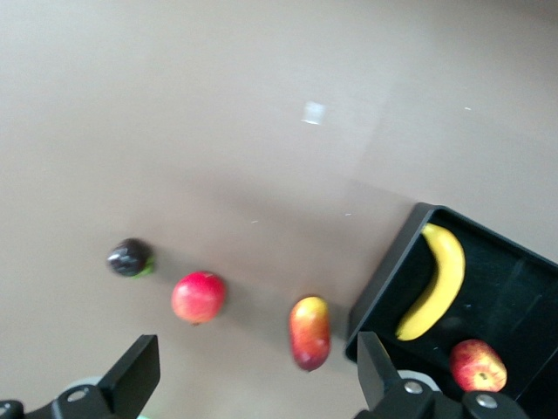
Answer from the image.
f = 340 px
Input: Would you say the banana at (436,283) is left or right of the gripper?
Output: right
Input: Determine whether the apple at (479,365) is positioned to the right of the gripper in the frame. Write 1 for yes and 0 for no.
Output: 1
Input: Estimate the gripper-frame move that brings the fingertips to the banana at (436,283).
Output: 23.3 cm right, 6.7 cm down, 31.6 cm forward
